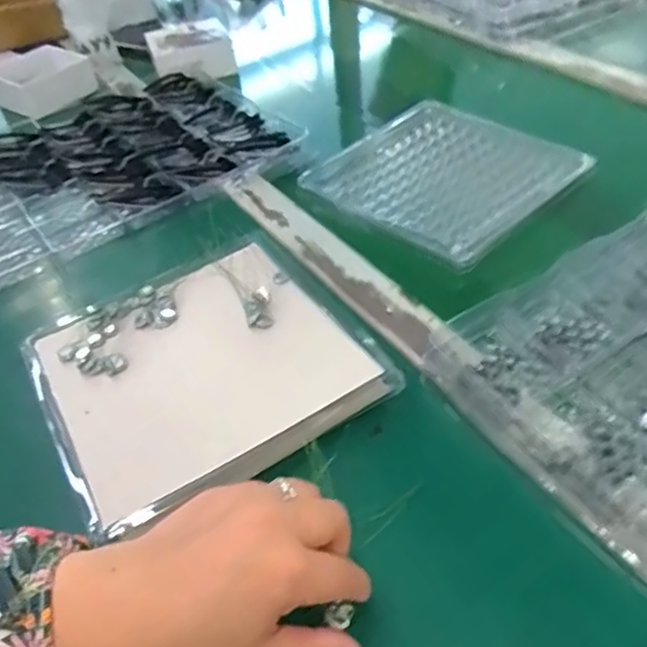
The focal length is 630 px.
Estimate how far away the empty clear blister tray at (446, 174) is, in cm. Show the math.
Edges: (298, 182), (594, 158)
Actual span ≈ 29.5 cm
Apparent span = √((594 − 298)² + (182 − 158)²) = 297 px
Distance = focal length × actual span / apparent span = 630 × 29.5 / 297 = 62.6 cm
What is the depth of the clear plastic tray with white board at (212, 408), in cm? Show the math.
Edges: (88, 524), (402, 376)
Actual span ≈ 24.1 cm
Apparent span = √((402 − 88)² + (524 − 376)²) = 347 px
Distance = focal length × actual span / apparent span = 630 × 24.1 / 347 = 43.8 cm
